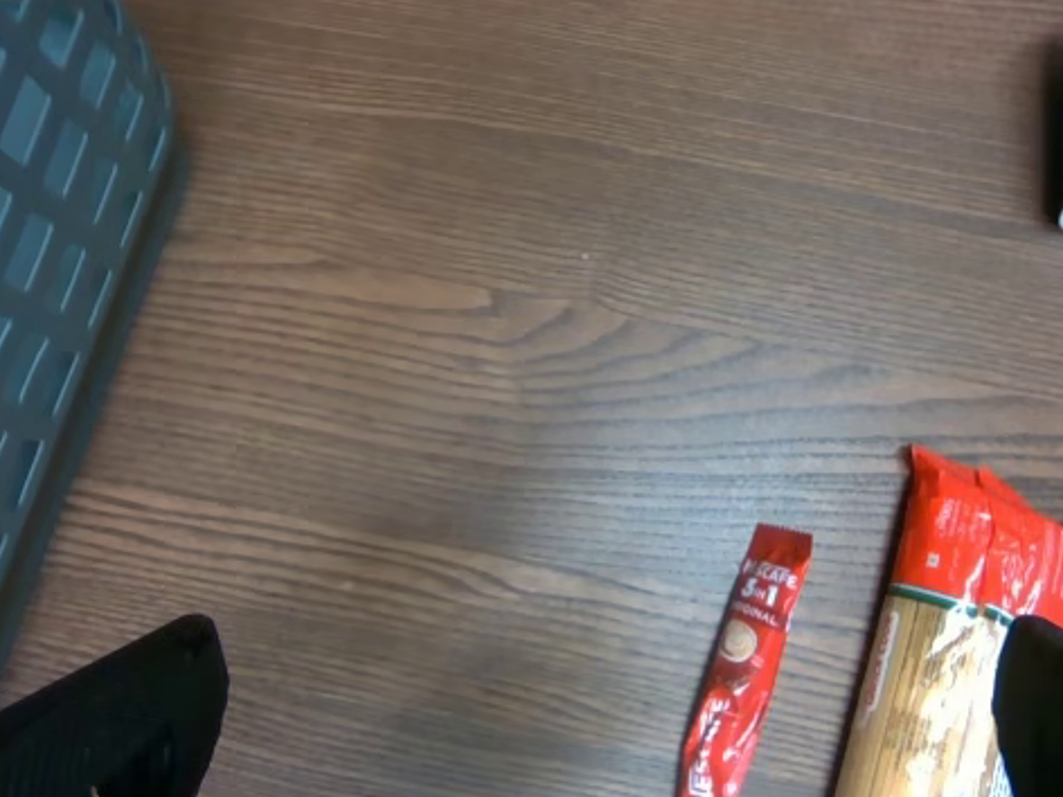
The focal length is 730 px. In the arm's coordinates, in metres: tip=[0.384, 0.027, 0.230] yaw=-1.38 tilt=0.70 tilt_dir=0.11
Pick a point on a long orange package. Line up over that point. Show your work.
Long orange package: pixel (719, 748)
Going straight down, the gripper lands at: (561, 604)
Error right in the image ≈ 0.067 m
Error up in the image ≈ -0.058 m
Image right, in the arm's axes = (cos(yaw), sin(yaw)) = (cos(-1.38), sin(-1.38)) = (0.190, -0.982)
Image up, in the arm's axes = (-sin(yaw), cos(yaw)) = (0.982, 0.190)
Move = error right × image right + error up × image up = 0.067 × (0.190, -0.982) + (-0.058) × (0.982, 0.190) = (-0.044, -0.077) m
Goal = tip + move = (0.384, 0.027) + (-0.044, -0.077) = (0.340, -0.050) m
Distance to move = √((-0.044)² + (-0.077)²) = 0.089 m
Lined up to begin with (within 0.02 m)? 0.089 ≥ 0.02, so no
